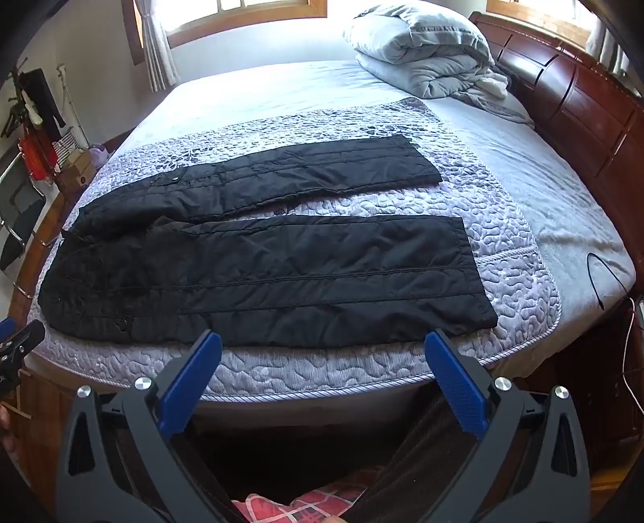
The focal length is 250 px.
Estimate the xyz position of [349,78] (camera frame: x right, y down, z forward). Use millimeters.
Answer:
(117, -875, 914)

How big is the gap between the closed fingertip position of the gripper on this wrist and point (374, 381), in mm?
189

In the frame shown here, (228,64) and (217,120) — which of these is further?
(228,64)

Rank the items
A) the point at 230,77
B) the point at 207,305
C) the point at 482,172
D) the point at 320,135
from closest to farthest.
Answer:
the point at 207,305 → the point at 482,172 → the point at 320,135 → the point at 230,77

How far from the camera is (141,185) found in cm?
48.5

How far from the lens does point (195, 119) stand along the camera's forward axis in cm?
76.2

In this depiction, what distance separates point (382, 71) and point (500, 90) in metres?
0.545

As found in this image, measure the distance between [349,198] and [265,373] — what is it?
31.8 centimetres

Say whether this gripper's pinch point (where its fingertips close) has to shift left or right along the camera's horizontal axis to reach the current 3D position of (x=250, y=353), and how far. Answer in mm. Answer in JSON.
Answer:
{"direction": "left", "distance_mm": 97}

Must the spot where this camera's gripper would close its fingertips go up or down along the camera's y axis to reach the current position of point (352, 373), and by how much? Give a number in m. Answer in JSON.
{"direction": "down", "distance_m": 0.097}

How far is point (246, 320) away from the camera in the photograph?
0.308 metres

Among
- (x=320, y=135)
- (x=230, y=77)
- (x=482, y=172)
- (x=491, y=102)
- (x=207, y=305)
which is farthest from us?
(x=230, y=77)

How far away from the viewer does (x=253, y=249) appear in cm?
36.7

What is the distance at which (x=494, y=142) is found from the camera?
582mm

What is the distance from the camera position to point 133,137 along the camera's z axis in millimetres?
752

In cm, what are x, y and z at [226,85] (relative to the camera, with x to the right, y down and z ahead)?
(-50.6, -92.1, 95.0)

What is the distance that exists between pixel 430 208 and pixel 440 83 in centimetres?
77.8

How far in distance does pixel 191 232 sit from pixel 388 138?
0.490 metres

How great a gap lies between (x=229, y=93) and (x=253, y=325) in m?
1.108

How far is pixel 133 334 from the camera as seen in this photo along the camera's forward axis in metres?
0.286

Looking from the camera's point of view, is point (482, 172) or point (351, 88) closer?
point (482, 172)

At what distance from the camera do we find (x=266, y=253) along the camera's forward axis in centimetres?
36.2

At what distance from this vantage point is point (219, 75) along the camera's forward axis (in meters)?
1.051

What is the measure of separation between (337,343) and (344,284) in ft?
0.268

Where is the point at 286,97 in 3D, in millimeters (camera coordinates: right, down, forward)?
(-151, -666, 810)

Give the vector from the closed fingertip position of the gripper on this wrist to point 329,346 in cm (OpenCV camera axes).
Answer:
(0.5, 6.3, 16.4)

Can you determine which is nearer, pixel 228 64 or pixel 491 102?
pixel 491 102
